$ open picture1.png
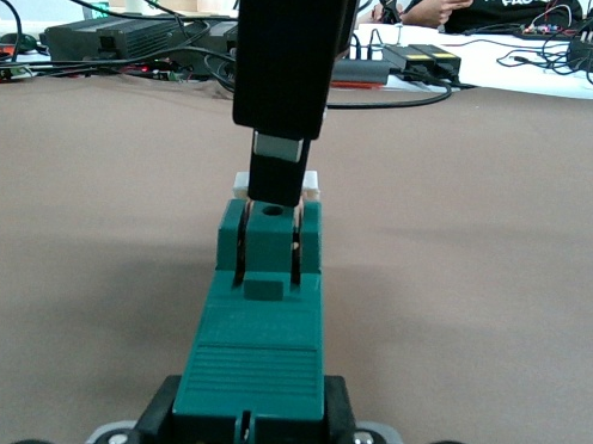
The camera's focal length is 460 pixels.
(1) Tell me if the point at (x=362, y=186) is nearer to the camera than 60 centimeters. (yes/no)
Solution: yes
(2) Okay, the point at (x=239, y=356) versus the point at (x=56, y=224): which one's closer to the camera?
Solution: the point at (x=239, y=356)
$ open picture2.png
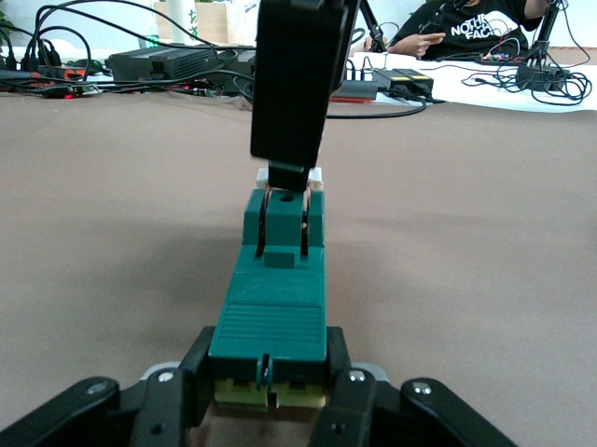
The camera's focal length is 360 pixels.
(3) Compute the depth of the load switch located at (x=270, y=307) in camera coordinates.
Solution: 14.7 centimeters
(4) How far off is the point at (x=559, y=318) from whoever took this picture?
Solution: 18.4 centimeters
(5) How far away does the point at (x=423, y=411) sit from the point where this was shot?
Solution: 10.0 centimeters
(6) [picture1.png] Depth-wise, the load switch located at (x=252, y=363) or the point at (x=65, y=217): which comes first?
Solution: the load switch located at (x=252, y=363)
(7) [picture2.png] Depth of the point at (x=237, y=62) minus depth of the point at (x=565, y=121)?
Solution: 10.6 centimeters
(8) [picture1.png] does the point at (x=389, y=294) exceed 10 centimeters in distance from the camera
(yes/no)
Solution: yes
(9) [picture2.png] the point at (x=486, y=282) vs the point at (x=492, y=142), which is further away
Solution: the point at (x=492, y=142)
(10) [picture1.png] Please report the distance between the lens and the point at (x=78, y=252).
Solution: 24.9 centimeters
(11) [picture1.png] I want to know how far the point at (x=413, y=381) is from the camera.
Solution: 17.4 centimeters
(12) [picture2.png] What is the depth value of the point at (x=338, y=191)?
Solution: 30.7 centimeters
